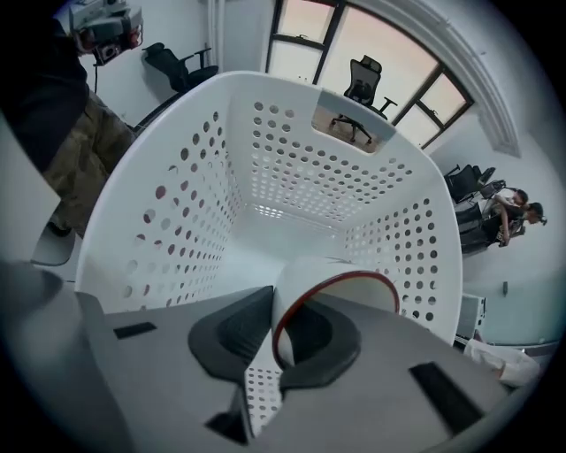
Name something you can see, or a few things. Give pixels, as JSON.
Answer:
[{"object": "cup", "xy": [319, 264]}, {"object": "basket", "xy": [292, 177]}]

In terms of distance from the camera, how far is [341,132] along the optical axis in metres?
1.64
